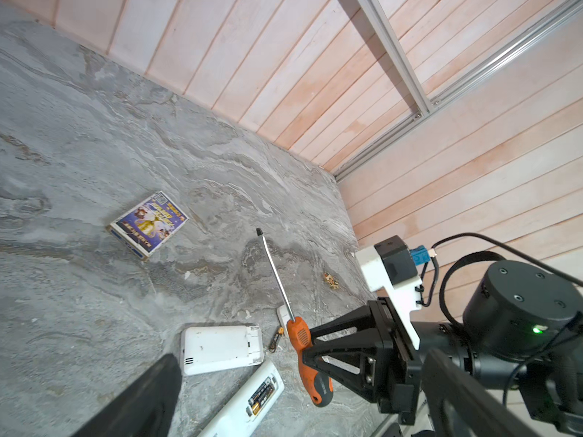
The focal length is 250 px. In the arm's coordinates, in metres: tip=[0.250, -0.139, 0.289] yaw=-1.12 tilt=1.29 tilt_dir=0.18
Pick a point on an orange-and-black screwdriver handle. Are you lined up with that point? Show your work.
Orange-and-black screwdriver handle: at (316, 381)
Going straight down, the gripper lands at: (102, 423)
Offset right in the image ≈ 0.149 m
Offset up in the image ≈ 0.032 m
Image right, in the arm's axes = (cos(yaw), sin(yaw)) = (cos(-1.12), sin(-1.12)) = (0.436, -0.900)
Image up, in the arm's axes = (-sin(yaw), cos(yaw)) = (0.900, 0.436)
Move = offset right × image right + offset up × image up = 0.149 × (0.436, -0.900) + 0.032 × (0.900, 0.436) = (0.094, -0.120) m
Goal = tip + move = (0.250, -0.139) + (0.094, -0.120) = (0.344, -0.259) m
Length of the move = √(0.094² + (-0.120)²) = 0.152 m
Lined up (within 0.02 m)? 0.152 ≥ 0.02, so no
